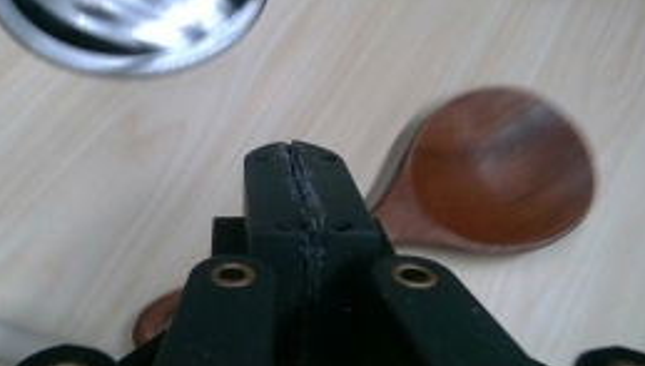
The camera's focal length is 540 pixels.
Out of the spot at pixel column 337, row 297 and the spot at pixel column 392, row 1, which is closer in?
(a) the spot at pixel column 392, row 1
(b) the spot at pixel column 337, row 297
(b) the spot at pixel column 337, row 297

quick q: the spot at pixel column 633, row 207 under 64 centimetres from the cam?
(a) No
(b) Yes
(b) Yes

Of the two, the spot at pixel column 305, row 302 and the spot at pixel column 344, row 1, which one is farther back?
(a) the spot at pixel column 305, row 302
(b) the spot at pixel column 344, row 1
(b) the spot at pixel column 344, row 1

